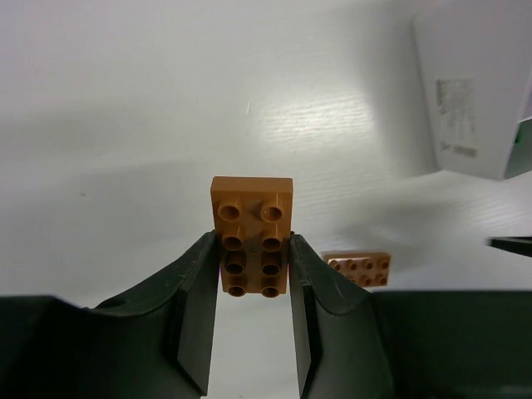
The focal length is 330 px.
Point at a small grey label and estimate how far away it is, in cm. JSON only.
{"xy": [457, 116], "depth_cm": 26.2}
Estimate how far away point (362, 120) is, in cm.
28.7
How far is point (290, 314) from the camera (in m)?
0.31
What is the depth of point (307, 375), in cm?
7.9
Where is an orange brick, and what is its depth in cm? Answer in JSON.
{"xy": [253, 218], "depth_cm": 13.3}
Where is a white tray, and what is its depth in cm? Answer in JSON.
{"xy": [490, 50], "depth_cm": 21.5}
